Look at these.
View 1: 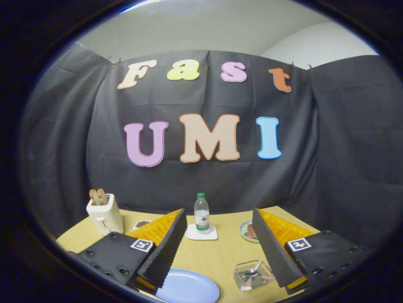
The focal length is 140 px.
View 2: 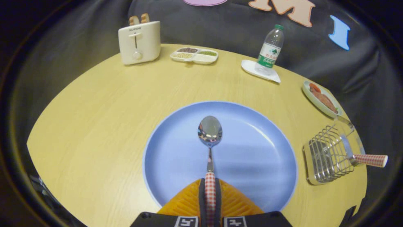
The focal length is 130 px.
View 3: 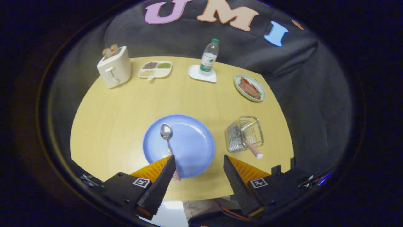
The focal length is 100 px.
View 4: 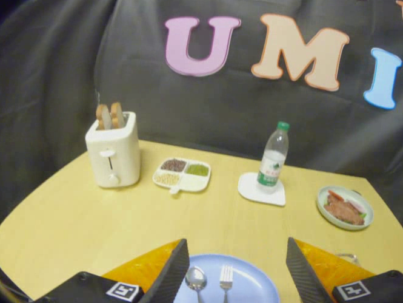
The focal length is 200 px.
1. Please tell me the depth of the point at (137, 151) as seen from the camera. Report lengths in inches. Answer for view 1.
31.0 inches.
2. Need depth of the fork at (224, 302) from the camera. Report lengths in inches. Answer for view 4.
8.9 inches.
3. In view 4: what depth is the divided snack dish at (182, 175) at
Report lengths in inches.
22.9 inches.
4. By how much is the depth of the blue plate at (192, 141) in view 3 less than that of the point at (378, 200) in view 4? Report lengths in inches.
7.4 inches.
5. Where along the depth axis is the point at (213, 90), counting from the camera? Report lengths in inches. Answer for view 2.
12.6 inches.
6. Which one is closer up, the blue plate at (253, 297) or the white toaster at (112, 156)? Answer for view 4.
The blue plate.
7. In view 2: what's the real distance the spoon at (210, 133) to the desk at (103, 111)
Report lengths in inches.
9.4 inches.
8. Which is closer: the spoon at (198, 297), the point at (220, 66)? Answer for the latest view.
The spoon at (198, 297).
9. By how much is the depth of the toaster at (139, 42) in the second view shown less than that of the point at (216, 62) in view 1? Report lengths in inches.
20.0 inches.
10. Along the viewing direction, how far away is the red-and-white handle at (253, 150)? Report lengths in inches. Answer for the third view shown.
7.4 inches.
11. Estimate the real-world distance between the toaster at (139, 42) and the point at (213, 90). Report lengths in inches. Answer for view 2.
11.7 inches.
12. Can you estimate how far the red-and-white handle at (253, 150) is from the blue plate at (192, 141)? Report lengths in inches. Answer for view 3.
7.2 inches.
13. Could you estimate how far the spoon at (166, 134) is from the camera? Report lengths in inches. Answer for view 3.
11.7 inches.
